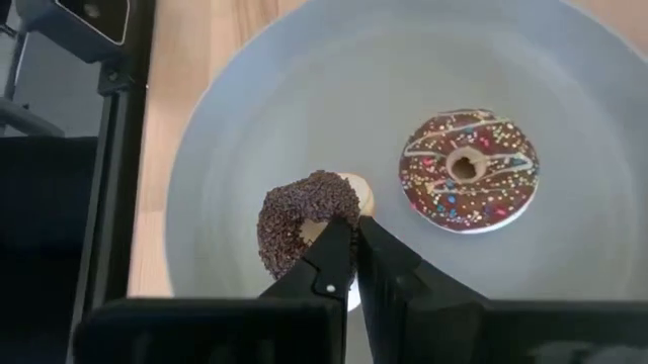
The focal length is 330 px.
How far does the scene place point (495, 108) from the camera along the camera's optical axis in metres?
0.135

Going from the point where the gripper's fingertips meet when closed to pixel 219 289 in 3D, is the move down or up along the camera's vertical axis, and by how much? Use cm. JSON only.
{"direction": "down", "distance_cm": 2.7}

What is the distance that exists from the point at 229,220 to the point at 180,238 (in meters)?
0.022

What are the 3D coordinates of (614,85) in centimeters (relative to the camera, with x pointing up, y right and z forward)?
(3.4, 10.3, 11.5)

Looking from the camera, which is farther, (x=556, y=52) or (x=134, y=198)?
(x=134, y=198)

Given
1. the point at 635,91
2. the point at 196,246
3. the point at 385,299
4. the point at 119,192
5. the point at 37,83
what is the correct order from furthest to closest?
the point at 37,83 → the point at 119,192 → the point at 196,246 → the point at 635,91 → the point at 385,299

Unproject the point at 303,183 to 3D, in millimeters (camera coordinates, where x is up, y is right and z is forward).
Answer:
(-1, -7, 119)

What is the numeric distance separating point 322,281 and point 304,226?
5.3 centimetres

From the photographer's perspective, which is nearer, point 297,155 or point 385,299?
point 385,299

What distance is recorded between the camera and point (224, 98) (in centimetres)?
16.3

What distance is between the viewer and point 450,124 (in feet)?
0.392

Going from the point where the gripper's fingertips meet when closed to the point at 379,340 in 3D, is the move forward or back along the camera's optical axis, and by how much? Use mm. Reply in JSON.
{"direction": "back", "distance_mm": 28}

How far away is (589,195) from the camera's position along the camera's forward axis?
11.4 cm

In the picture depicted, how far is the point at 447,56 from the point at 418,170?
0.066m

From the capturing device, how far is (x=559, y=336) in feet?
0.114

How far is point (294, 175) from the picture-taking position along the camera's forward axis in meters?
0.154

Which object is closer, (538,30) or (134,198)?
(538,30)

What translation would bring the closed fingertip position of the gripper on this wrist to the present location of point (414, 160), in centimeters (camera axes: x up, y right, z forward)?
(2.6, 2.2, 1.0)

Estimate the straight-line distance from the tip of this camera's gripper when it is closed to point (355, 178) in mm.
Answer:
29

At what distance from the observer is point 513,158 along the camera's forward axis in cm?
11.1

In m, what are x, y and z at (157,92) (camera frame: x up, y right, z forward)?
(0.056, -0.103, 0.203)

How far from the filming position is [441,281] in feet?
0.213

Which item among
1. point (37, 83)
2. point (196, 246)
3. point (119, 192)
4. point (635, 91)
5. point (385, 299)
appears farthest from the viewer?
point (37, 83)

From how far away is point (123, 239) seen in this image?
0.176m

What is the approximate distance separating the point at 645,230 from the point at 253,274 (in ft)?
0.457

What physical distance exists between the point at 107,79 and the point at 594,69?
0.255 meters

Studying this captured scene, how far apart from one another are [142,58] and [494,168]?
21.8cm
